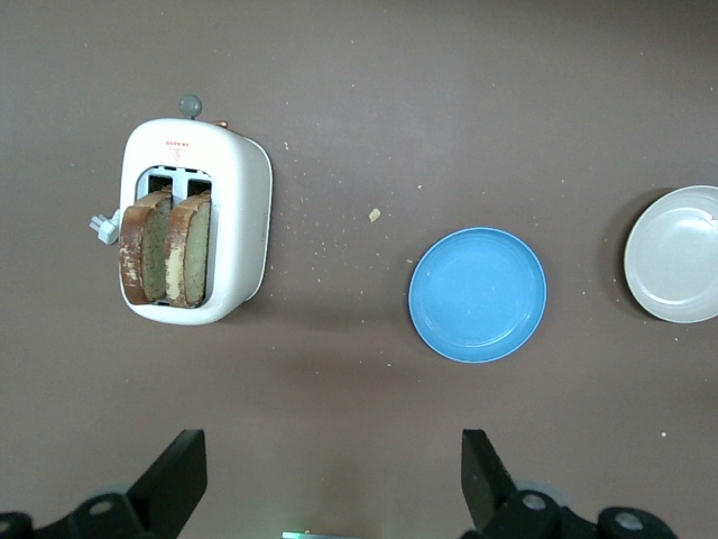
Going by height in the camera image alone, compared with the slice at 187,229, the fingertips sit lower.
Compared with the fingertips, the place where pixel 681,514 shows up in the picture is lower.
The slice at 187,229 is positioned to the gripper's left.
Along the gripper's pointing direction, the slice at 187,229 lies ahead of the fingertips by 23.9 centimeters.
